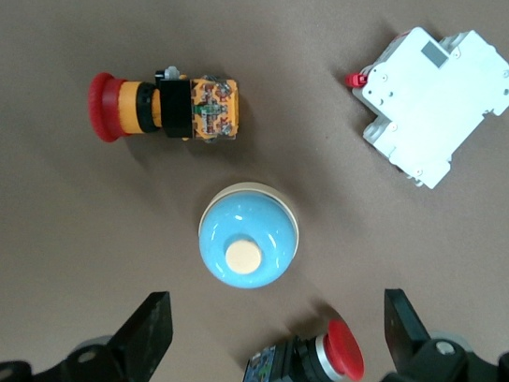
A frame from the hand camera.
Specify the displacement of the fingertips to the red push button at (313, 364), resolved along the gripper's left-right, up-down and forward-back axes. Round it.
Right 2cm, down 7cm, forward 5cm

